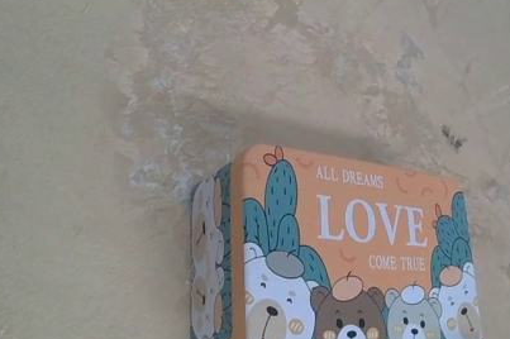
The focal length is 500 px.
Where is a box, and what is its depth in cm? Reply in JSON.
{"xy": [334, 275], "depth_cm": 26.8}
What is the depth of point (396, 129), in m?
0.430
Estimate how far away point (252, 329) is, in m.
0.235
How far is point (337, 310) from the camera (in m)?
0.264
